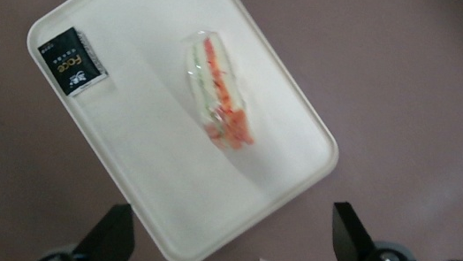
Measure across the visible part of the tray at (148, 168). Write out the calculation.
Physical size ≈ 27.1 cm
Edge pixels: (97, 155), (267, 40)
Size in the image = √((267 - 97)² + (155 - 40)²) = 205 px
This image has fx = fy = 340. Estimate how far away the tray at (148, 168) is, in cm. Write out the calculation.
Depth = focal length · physical size / size in the image = 340 · 27.1 / 205 = 44.9 cm
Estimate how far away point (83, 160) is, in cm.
44.7
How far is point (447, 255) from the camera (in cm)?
44.8
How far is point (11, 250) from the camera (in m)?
0.439
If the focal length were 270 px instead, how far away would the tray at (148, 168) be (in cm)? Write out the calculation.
Depth = focal length · physical size / size in the image = 270 · 27.1 / 205 = 35.7 cm
